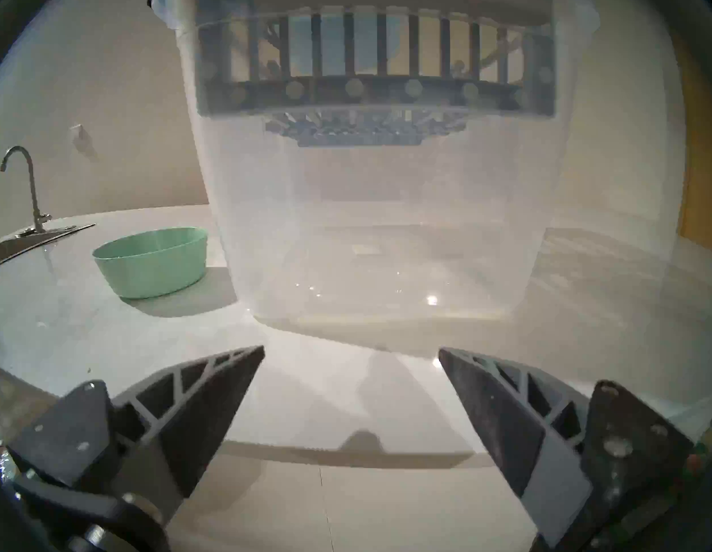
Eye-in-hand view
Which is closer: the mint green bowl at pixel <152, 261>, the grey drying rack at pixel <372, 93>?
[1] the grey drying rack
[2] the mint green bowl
1
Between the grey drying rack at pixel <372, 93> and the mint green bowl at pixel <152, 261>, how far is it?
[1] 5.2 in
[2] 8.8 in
2
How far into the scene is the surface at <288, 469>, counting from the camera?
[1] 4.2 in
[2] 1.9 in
1
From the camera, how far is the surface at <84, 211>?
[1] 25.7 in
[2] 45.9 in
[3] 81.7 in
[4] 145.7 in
2
